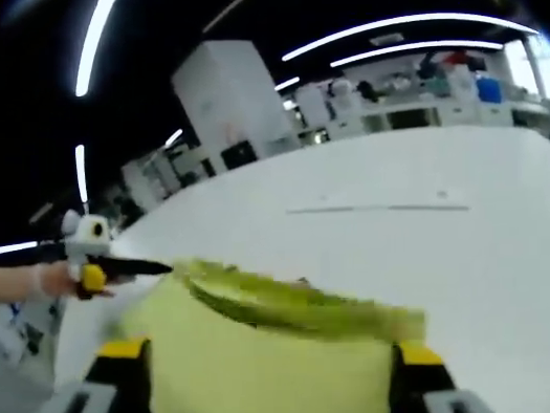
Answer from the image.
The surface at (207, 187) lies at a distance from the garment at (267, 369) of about 110.5 cm.
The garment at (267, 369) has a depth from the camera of 12.7 cm.
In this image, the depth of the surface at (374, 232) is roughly 24.1 cm.
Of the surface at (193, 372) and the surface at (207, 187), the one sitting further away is the surface at (207, 187).
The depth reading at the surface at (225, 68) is 248.0 cm.
